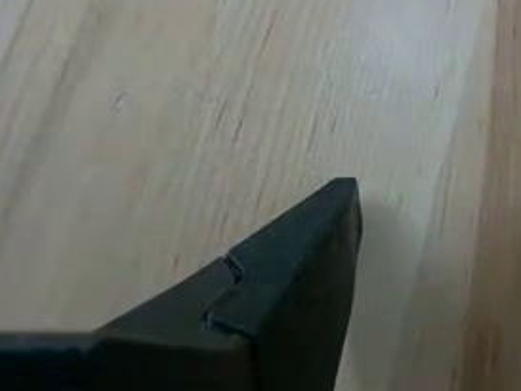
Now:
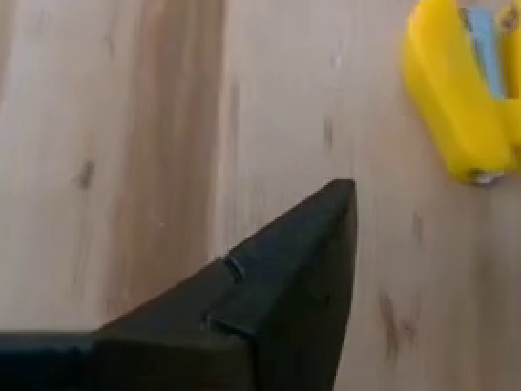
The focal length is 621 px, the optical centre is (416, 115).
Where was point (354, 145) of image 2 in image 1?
out of view
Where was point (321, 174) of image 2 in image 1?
out of view
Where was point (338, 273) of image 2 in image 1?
on the gripper
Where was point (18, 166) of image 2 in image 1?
out of view
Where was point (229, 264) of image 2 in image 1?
on the gripper
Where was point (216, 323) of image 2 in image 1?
on the gripper
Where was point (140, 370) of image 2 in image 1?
on the gripper
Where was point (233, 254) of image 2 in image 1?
on the gripper
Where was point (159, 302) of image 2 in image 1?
on the gripper
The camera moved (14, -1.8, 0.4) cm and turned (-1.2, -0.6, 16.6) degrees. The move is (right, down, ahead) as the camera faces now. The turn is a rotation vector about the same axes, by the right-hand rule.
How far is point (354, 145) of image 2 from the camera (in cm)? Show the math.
In image 1: out of view, so can't triangulate
Depth ≈ 13.8 cm
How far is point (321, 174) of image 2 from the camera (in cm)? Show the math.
In image 1: out of view, so can't triangulate
Depth ≈ 13.5 cm
